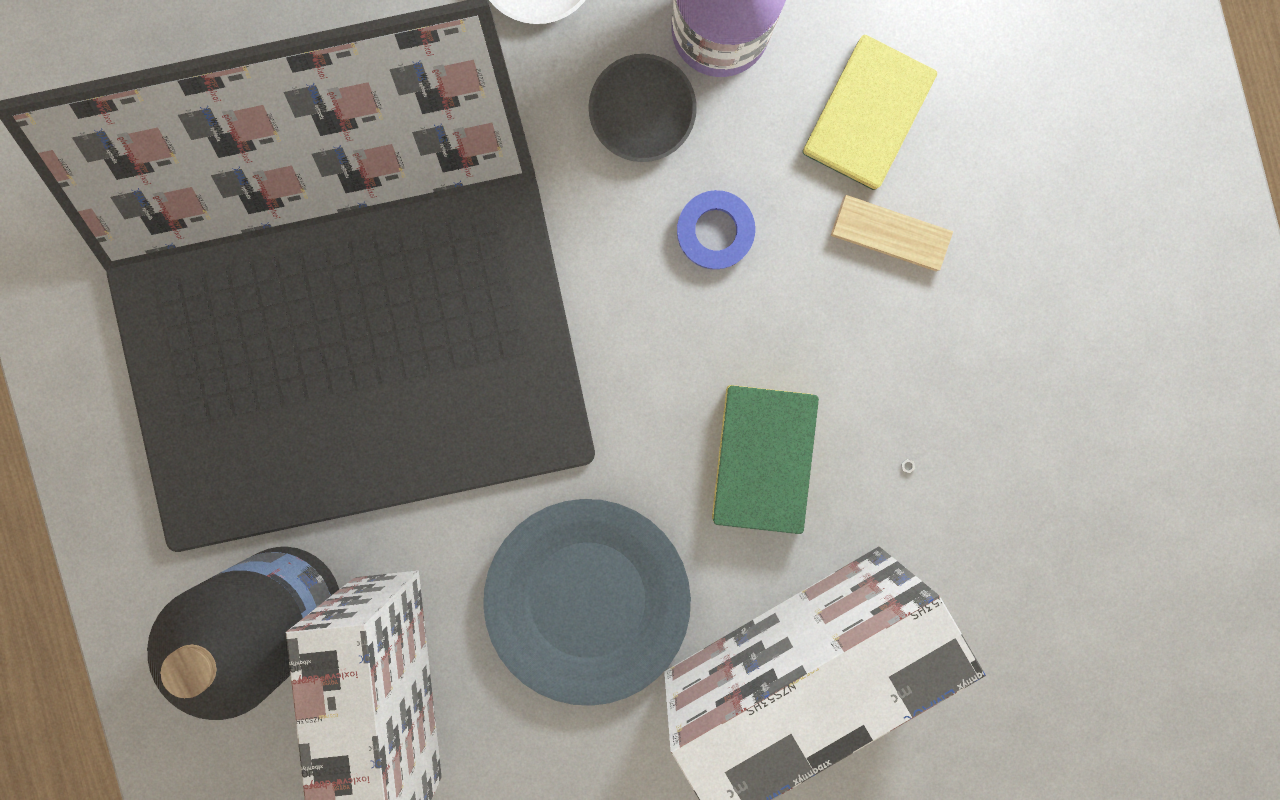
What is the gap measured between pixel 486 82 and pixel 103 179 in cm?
28.1

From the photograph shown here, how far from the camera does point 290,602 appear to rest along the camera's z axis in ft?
4.140

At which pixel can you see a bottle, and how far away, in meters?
[235, 632], 1.167 meters

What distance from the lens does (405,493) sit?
1418 mm

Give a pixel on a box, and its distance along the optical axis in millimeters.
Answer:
(814, 681), 1144 millimeters

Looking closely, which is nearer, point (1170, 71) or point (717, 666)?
point (717, 666)

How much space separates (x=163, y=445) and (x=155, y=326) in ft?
0.298

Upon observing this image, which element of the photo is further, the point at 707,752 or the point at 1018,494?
the point at 1018,494

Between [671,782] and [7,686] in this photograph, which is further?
[7,686]

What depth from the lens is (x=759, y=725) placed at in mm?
1144

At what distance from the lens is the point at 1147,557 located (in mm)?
1431

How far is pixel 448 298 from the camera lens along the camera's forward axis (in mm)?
1413

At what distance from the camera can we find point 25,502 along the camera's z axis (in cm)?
233.2

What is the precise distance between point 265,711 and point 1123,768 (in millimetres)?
664

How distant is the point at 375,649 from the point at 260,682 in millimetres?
77

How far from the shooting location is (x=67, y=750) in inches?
92.14

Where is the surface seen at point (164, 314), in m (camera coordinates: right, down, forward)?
(-0.362, -0.065, 1.413)

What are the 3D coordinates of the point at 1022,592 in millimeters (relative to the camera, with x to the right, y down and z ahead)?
(295, 148, 1432)

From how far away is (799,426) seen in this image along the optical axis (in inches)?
54.99
